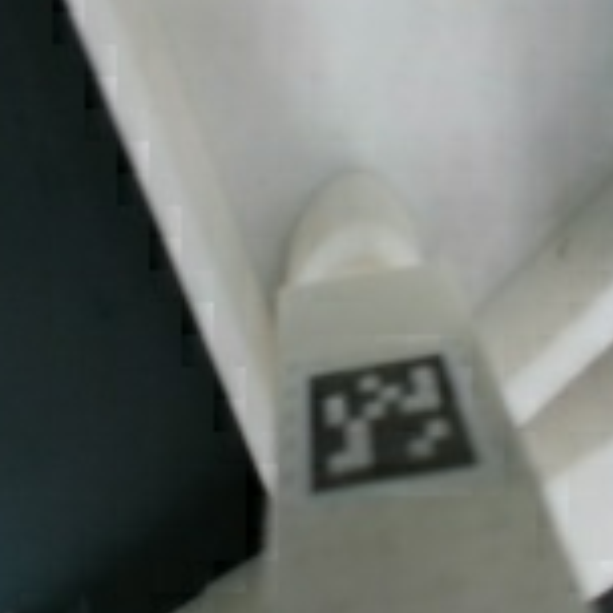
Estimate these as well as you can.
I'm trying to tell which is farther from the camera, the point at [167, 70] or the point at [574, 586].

The point at [167, 70]

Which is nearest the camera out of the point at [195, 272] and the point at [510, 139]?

The point at [195, 272]

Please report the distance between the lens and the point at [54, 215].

~157 mm

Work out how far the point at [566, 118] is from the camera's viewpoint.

~151 mm

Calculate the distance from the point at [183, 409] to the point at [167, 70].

~51 mm

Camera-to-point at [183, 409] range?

~167 mm

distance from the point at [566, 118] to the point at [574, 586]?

~102 mm

